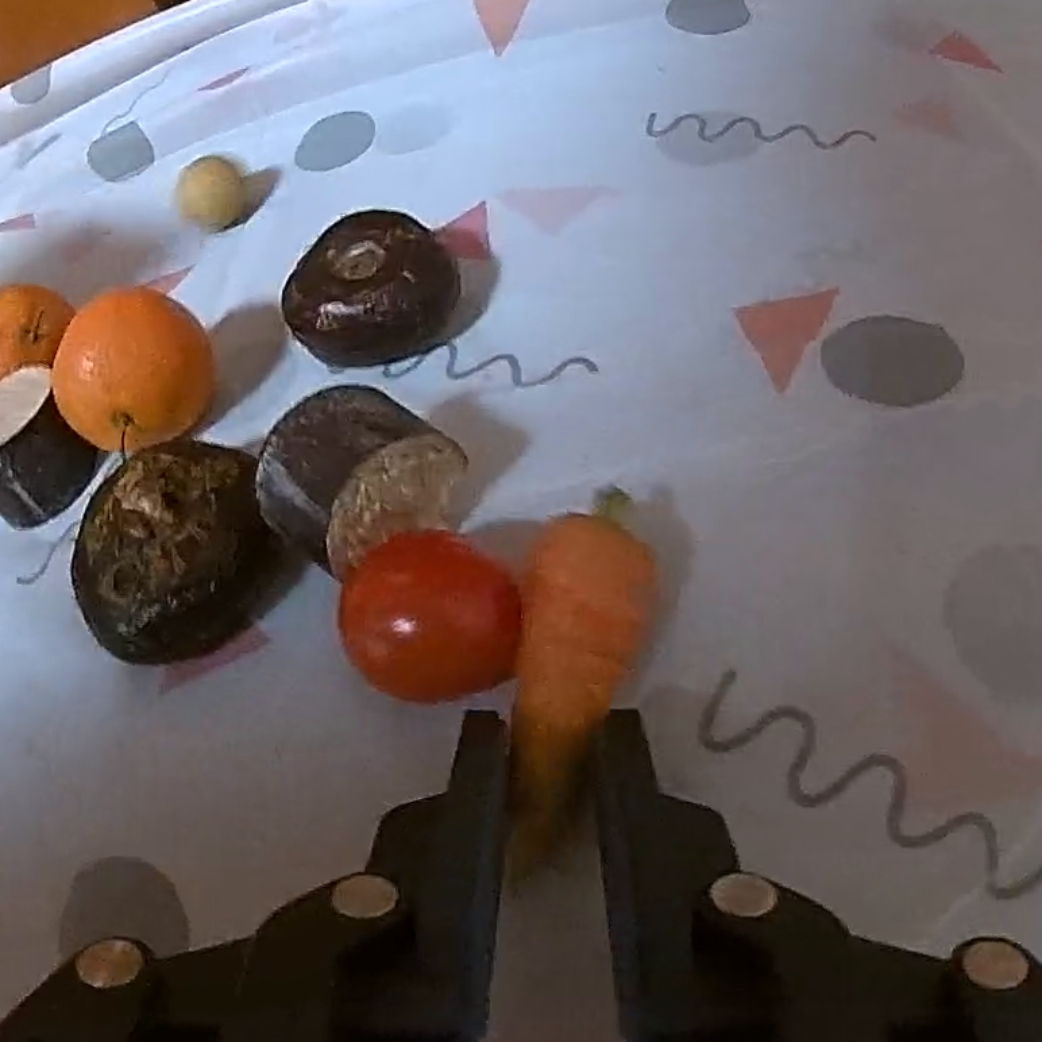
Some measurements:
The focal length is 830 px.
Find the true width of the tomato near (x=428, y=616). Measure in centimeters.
3 cm.
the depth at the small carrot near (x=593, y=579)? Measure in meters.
0.13 m.
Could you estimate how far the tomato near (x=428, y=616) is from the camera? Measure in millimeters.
125 mm.
